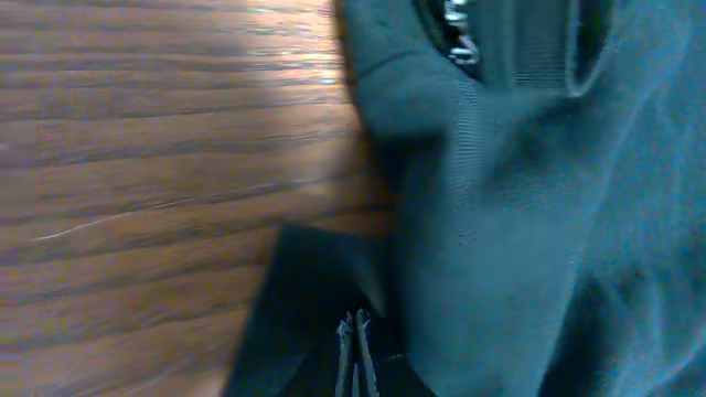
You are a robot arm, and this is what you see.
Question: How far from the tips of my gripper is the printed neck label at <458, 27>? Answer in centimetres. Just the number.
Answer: 9.2

